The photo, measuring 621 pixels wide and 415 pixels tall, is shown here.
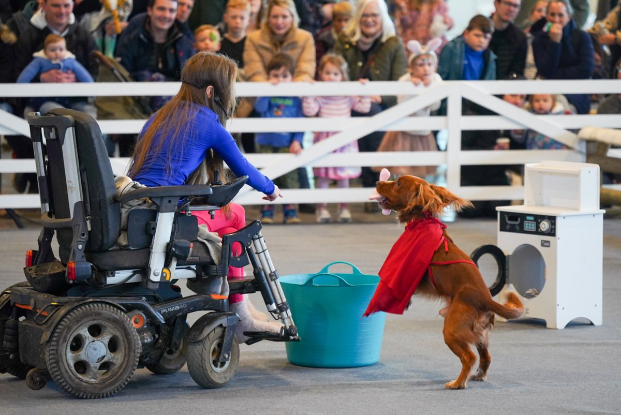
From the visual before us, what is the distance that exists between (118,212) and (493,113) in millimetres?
11973

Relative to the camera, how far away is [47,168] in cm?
754

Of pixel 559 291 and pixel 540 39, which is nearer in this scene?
pixel 559 291

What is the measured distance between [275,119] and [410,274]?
8.75 metres

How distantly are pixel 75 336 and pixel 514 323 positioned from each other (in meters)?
3.64

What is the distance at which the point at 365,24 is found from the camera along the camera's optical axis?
16.9 meters

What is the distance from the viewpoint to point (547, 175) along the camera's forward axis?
33.7 feet

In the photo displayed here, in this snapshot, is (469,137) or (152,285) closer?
(152,285)

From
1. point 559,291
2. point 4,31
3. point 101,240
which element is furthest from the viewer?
point 4,31

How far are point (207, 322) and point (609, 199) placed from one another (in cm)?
980

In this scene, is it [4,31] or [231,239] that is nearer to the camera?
[231,239]

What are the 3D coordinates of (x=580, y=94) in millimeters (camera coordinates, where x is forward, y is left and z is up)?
(17719, -2506, 1045)

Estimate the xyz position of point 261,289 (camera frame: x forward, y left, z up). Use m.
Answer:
(7.66, 0.20, -0.33)

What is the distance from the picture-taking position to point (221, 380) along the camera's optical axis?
740 cm

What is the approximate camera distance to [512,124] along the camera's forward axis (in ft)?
56.2

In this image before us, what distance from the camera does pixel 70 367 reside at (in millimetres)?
6852

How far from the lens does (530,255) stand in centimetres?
1004

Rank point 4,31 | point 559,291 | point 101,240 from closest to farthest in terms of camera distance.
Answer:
1. point 101,240
2. point 559,291
3. point 4,31

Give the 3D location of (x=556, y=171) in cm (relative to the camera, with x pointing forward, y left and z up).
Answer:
(1005, -130, 19)

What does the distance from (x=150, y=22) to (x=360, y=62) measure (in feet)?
6.81

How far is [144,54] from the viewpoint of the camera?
53.8 ft

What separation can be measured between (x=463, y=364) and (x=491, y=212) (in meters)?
10.1

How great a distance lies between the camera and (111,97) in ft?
53.8
